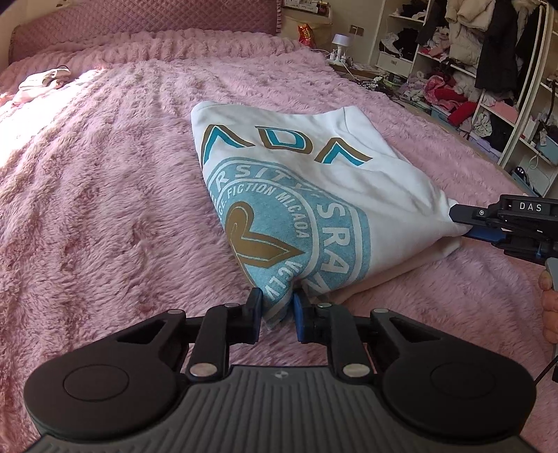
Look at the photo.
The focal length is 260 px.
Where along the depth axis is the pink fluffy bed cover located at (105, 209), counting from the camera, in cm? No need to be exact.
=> 21 cm, roughly.
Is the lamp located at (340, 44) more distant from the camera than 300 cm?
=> no
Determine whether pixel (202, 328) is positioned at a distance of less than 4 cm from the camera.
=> no
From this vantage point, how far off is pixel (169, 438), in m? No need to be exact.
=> Somewhere near 0.04 m.
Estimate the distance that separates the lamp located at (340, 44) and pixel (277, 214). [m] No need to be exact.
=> Somewhere around 1.56 m.
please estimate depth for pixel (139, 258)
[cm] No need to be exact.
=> The depth is 18 cm.
